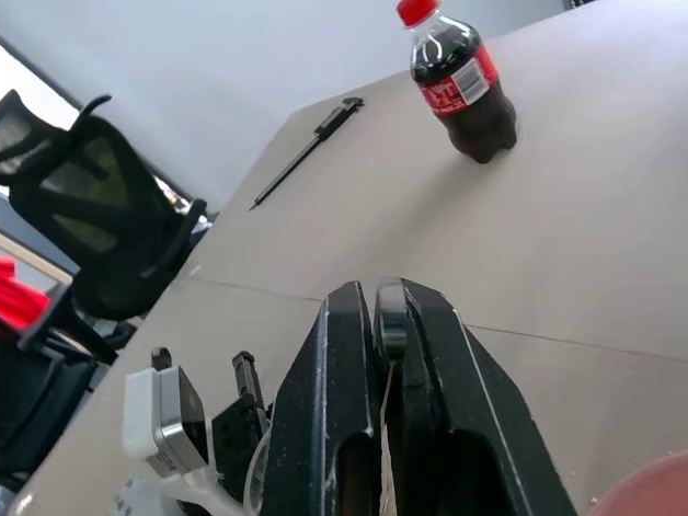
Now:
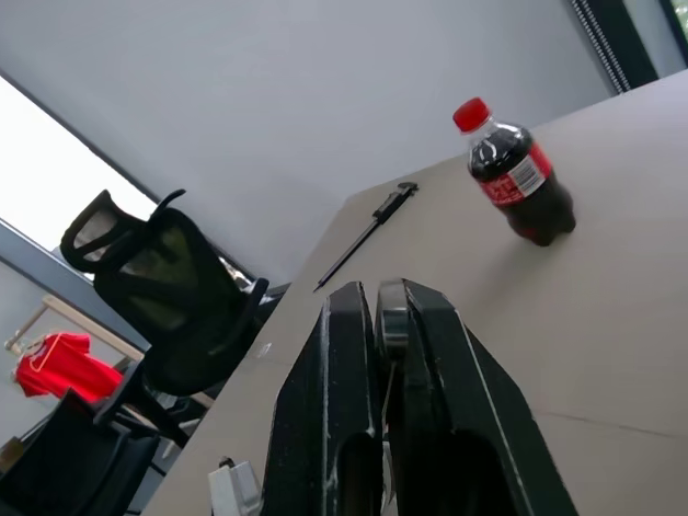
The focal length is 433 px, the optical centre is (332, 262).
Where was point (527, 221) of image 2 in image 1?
[468, 135]
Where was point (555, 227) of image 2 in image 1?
[496, 142]
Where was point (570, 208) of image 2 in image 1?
[512, 122]
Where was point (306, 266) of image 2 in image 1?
[243, 185]
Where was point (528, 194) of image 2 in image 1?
[471, 102]
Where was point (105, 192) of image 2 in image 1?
[13, 92]
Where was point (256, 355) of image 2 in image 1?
[187, 275]
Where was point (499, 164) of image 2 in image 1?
[443, 67]
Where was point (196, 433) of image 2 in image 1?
[124, 350]
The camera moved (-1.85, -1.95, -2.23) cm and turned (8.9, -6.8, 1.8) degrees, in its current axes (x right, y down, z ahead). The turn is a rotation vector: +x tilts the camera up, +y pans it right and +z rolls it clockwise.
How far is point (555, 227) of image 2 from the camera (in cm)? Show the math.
Match in image 1: (496, 142)
Lens distortion: small
Corrected for the turn = (496, 142) rotated by (-8.9, 6.8, -1.8) degrees = (548, 202)
Parallax in y = 202 - 227 = -25 px
Pixels from centre = 202 - 262 = -60 px
Depth = (focal length * move down - pixels from centre * move ahead) / parallax = (433 * (-1.95) - (-60) * (-2.23)) / (-25) = (-844.35 - 133.8) / (-25) = -978.15 / (-25) = 39.1 cm
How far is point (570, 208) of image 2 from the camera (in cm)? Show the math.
Match in image 1: (512, 122)
Lens distortion: small
Corrected for the turn = (512, 122) rotated by (-8.9, 6.8, -1.8) degrees = (564, 181)
Parallax in y = 181 - 208 = -27 px
Pixels from centre = 181 - 262 = -81 px
Depth = (focal length * move down - pixels from centre * move ahead) / parallax = (433 * (-1.95) - (-81) * (-2.23)) / (-27) = (-844.35 - 180.63) / (-27) = -1024.98 / (-27) = 38.0 cm
